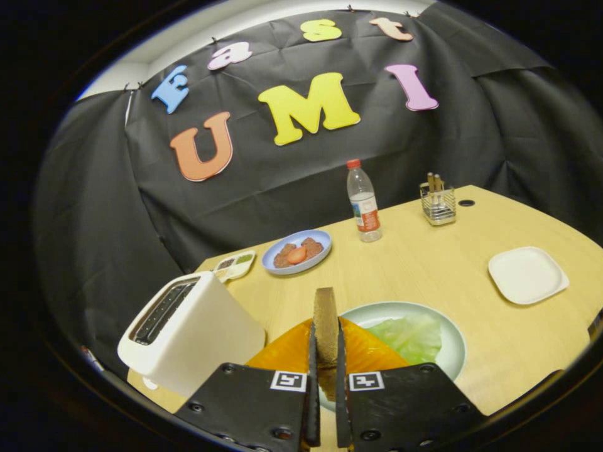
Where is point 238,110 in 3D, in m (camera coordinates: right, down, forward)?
(-0.297, -0.564, 0.700)

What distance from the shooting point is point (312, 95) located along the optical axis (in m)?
0.66

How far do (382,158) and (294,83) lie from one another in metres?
0.54

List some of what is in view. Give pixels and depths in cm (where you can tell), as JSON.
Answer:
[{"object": "small white divided dish", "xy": [234, 265], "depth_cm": 61.4}, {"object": "white toaster", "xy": [191, 329], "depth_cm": 15.8}, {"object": "single slice", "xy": [325, 325], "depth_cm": 11.6}, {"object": "pale green plate", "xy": [458, 351], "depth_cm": 12.5}, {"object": "wooden worktop", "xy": [429, 263], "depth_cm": 33.2}, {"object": "white square plate", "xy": [528, 274]}]

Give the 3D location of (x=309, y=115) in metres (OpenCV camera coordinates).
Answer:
(0.011, -0.511, 0.700)

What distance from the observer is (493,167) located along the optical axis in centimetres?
60.8

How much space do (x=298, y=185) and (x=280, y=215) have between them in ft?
0.52

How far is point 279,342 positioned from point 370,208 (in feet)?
1.41

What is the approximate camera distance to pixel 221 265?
2.113 feet

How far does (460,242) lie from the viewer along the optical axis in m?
0.35

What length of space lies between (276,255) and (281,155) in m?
0.46

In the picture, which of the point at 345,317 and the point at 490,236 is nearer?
the point at 345,317

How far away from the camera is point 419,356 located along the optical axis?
15.1 cm

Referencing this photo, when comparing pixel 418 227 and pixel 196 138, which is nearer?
pixel 418 227

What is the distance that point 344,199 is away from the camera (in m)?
0.80

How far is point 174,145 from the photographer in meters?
0.75

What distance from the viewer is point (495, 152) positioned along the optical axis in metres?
0.57

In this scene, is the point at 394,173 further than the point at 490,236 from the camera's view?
Yes
